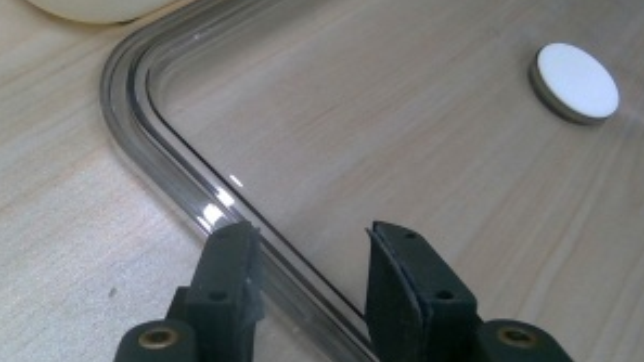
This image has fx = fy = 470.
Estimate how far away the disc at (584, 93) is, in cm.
17.3
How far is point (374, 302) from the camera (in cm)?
9.1
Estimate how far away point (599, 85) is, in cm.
18.1
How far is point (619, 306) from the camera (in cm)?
14.6
